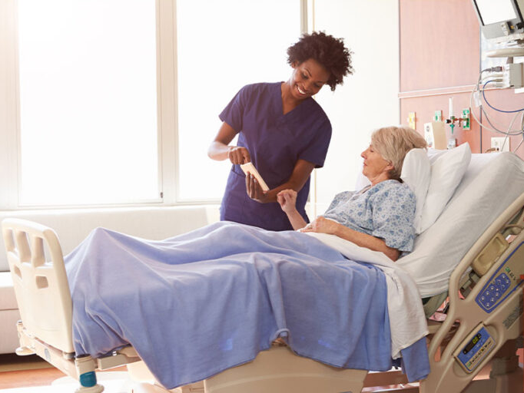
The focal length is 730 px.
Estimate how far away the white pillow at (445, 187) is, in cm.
261.5
